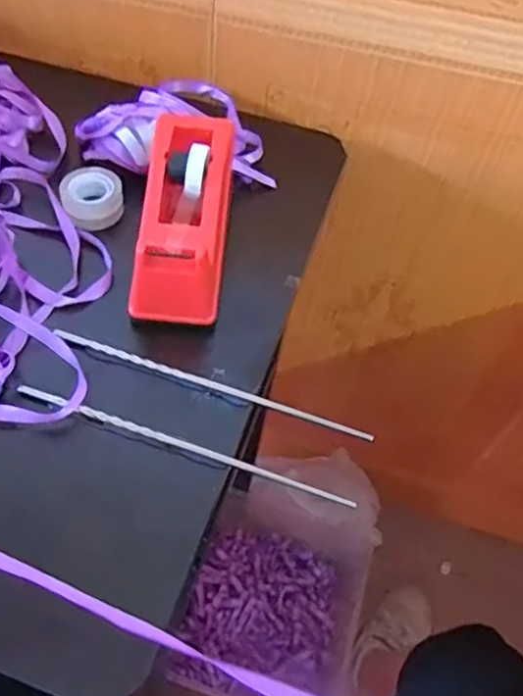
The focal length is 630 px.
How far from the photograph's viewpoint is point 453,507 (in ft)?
3.70

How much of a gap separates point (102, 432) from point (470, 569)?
3.155 feet

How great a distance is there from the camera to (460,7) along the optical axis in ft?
1.69

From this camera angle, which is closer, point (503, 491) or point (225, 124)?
point (225, 124)

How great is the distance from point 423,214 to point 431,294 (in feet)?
0.36

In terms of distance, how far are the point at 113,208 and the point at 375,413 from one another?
2.201 ft

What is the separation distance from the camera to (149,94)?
1.819ft

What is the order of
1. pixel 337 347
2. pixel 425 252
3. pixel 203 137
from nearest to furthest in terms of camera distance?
pixel 203 137
pixel 425 252
pixel 337 347

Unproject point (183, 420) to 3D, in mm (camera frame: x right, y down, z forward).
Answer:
(-52, 48, 407)

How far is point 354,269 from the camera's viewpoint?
0.74 meters

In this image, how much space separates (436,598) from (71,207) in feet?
3.30

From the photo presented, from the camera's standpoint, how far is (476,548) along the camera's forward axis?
3.749 feet

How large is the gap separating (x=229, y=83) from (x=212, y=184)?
8.62 inches

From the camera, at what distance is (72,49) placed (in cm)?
63.7

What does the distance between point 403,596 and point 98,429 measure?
2.749 ft

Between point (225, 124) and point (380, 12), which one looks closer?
point (225, 124)

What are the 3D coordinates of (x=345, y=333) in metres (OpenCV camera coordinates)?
(0.109, -0.017, 0.839)

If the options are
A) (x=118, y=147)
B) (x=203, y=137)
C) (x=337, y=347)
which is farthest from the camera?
(x=337, y=347)

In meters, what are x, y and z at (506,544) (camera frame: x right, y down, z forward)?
(0.429, 0.348, 1.127)

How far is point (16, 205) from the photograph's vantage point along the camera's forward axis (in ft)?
1.66

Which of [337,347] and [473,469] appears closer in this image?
[337,347]

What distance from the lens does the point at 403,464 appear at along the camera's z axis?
1106 mm

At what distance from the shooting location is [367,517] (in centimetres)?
108.9
